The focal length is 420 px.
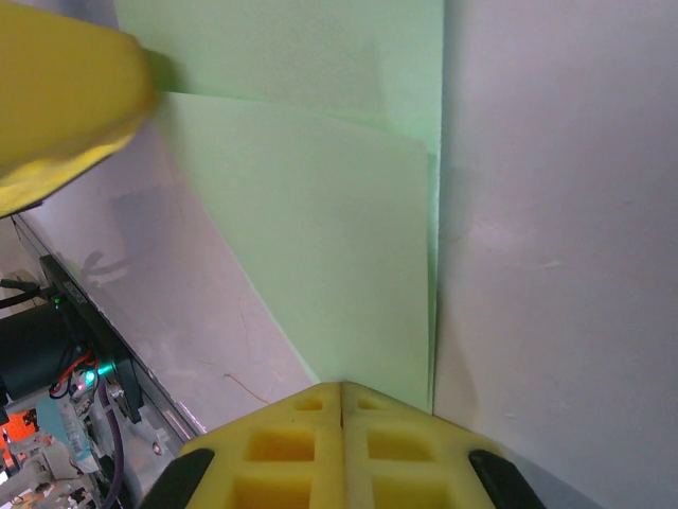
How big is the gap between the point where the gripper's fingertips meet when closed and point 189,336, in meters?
0.093

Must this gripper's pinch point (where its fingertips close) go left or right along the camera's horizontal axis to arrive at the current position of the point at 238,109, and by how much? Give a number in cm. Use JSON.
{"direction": "left", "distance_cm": 2.2}

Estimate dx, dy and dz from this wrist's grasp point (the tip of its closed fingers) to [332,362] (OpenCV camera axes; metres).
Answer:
(-0.002, -0.009, 0.000)

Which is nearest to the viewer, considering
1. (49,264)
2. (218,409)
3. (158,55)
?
(158,55)

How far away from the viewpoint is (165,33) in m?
0.098

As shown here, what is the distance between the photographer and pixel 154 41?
104mm

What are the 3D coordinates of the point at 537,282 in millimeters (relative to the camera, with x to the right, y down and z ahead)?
(25, 4, 52)

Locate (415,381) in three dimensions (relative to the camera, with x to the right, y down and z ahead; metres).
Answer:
(0.014, 0.023, 0.076)

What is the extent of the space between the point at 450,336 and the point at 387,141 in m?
0.032

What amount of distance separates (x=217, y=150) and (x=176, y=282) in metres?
0.072

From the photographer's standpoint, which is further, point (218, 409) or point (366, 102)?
point (218, 409)

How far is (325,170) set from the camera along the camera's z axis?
0.243 feet

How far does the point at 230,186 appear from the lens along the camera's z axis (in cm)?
10.1

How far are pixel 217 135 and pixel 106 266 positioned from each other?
17.4cm

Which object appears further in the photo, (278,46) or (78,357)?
(78,357)

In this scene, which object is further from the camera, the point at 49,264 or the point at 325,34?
the point at 49,264

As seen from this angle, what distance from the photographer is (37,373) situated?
0.992 feet

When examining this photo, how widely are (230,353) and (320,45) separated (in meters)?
0.104

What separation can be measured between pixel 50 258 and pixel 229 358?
1.143 feet

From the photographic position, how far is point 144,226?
160mm

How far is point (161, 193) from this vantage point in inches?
5.33

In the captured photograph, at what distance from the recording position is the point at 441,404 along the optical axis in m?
0.073

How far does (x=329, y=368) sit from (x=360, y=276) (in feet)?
0.097

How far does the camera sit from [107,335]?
0.289 meters

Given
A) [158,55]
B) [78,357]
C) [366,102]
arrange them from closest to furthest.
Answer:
[366,102] → [158,55] → [78,357]

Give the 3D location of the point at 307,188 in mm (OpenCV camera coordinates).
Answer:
(-6, -13, 79)

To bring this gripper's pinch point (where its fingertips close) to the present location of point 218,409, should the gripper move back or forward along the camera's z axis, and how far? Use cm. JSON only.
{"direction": "forward", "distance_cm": 7.6}
